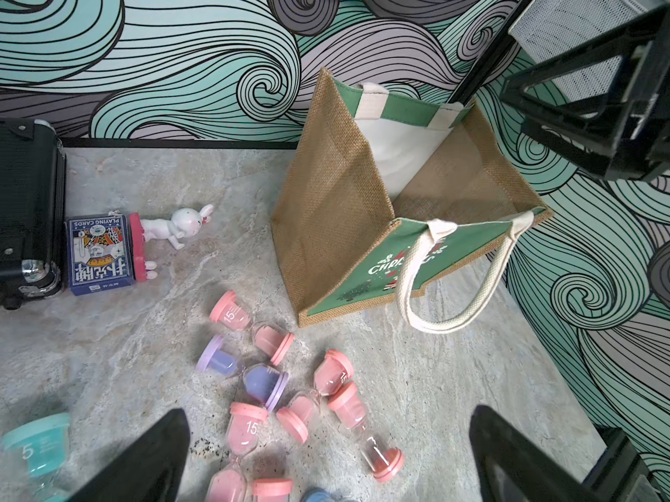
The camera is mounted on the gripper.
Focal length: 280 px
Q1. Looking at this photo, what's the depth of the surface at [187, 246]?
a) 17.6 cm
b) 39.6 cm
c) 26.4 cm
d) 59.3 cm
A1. b

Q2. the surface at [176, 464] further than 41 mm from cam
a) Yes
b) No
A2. a

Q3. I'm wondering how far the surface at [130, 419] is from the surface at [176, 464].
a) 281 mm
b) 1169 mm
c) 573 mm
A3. a

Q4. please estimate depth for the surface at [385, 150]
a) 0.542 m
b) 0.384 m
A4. b

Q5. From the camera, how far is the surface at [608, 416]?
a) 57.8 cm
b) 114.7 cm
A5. a

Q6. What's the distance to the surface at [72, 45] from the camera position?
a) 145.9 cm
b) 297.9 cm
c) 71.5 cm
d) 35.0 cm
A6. d

